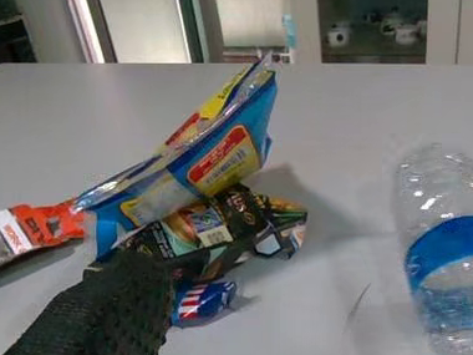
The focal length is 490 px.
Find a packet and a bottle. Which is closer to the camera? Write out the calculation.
Packet: at (207, 238), depth ≈ 27.1 cm
Bottle: at (458, 238), depth ≈ 20.5 cm
Comparison: 20.5 < 27.1
Answer: bottle
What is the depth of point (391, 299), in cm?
24.9
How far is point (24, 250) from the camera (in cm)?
30.8
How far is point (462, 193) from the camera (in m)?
0.231
